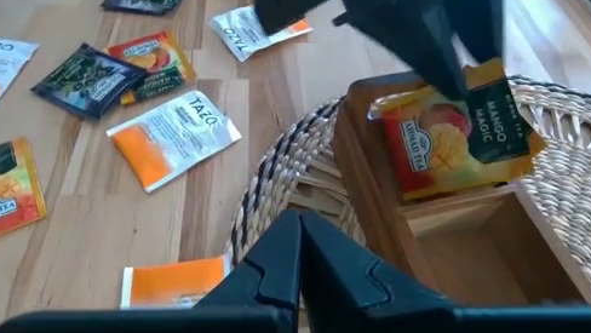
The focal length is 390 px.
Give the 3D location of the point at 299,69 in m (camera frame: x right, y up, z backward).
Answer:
(0.003, 0.085, -0.345)

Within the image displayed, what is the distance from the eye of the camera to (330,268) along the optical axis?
75 millimetres

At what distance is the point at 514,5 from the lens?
420 mm

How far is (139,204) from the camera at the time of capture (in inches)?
10.18

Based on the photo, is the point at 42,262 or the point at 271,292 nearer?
the point at 271,292

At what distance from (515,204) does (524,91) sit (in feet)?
0.53

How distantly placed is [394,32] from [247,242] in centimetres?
14.7

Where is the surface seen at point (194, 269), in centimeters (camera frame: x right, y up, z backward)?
(-6.1, -6.2, -23.3)

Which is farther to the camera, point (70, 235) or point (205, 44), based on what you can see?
point (205, 44)

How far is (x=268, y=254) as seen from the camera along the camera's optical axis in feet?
0.25

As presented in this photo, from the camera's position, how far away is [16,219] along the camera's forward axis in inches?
9.60

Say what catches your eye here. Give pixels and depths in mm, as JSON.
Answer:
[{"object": "yellow-red tea sachet", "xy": [453, 127], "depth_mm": 221}, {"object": "wooden tray", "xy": [441, 241], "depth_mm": 234}]

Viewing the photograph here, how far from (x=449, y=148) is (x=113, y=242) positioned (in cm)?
20.8

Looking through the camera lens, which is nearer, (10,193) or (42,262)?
(42,262)

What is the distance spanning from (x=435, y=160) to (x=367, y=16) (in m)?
0.09

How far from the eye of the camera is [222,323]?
0.03m

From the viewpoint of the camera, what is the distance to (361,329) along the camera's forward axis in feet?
0.20

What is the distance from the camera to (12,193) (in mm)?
255
